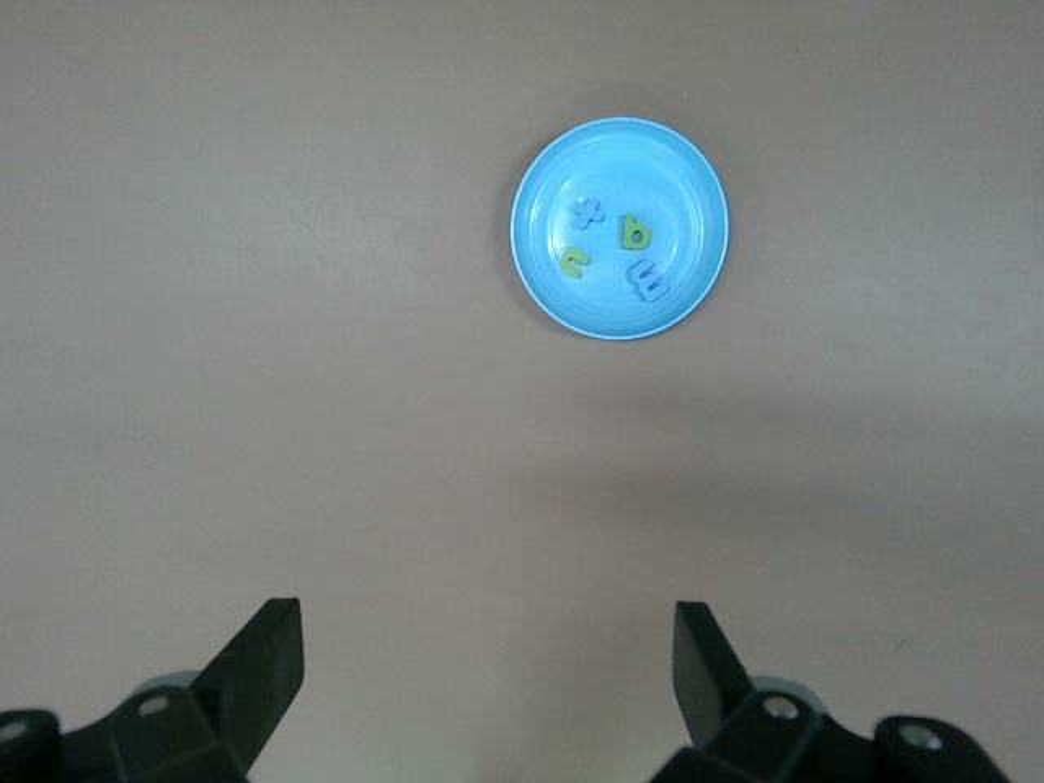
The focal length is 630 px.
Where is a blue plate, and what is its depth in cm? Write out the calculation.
Location: (622, 212)
Edges: (619, 118), (619, 338)
Apparent size = 338 - 118 = 220 px
Physical size ≈ 19.8 cm
Depth = focal length * physical size / apparent size = 630 * 19.8 / 220 = 56.7 cm
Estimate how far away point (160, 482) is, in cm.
63.9
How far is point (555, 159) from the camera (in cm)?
57.7
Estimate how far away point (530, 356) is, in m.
0.62
